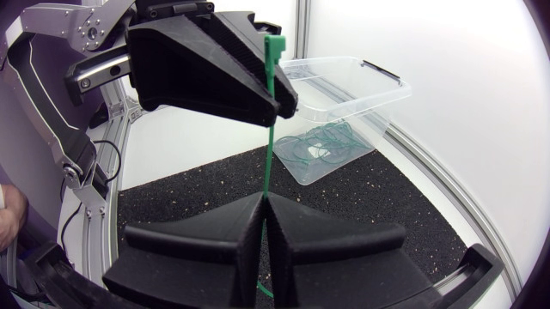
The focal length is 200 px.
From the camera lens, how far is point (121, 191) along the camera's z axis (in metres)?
0.326

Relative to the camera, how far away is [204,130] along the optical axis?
50.2cm

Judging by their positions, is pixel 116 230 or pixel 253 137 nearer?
pixel 116 230

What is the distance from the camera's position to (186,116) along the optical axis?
557 millimetres

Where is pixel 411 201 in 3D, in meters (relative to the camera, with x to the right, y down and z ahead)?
(0.294, 0.115, 0.306)

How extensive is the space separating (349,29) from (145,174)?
70.5cm

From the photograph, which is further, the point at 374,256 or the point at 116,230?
the point at 116,230

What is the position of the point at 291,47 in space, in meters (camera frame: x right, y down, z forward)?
(0.103, -0.404, 0.736)

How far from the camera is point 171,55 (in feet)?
0.272

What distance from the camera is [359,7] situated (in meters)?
0.430

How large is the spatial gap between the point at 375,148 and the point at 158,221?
0.490 m

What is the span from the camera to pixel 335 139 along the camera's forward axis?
0.343 m

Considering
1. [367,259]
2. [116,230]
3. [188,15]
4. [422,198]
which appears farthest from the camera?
[422,198]

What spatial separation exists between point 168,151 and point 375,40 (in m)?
0.636

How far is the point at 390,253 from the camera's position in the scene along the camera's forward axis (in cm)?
3.6

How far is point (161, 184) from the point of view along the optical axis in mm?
351

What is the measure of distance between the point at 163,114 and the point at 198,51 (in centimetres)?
59.4

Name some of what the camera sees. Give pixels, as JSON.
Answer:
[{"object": "closed green ties", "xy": [322, 142]}]
